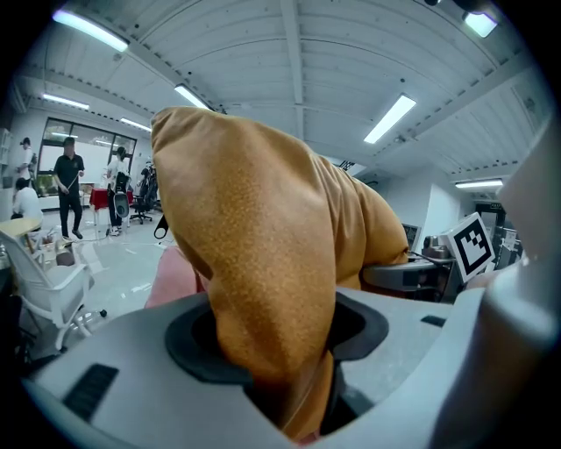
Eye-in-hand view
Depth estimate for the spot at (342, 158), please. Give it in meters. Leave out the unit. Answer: 3.227
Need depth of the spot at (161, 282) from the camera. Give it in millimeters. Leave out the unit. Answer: 281
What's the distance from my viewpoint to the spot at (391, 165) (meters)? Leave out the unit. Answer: 2.909
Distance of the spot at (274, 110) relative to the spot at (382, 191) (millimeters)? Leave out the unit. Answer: 4466
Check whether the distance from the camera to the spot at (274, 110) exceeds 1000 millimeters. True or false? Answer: true
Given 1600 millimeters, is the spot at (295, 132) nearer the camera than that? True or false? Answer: false
